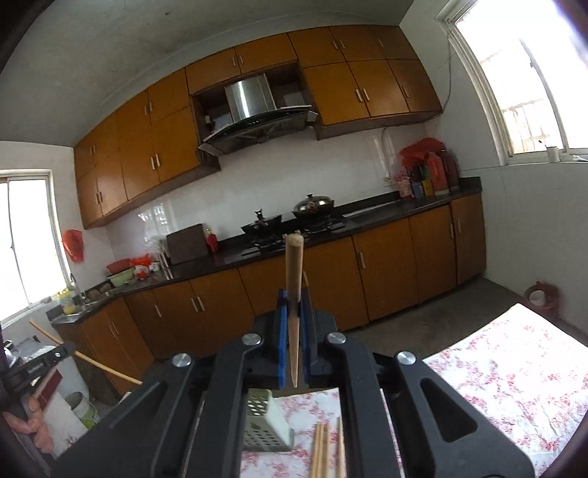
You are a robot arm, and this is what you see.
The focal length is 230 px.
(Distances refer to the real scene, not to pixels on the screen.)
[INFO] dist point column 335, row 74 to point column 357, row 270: 1.47 m
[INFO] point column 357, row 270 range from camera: 1.43 m
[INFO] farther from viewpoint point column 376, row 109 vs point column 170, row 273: point column 170, row 273
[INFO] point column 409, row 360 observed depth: 0.06 m
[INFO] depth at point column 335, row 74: 1.38 m
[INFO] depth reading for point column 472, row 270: 1.42 m
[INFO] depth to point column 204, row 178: 1.91 m
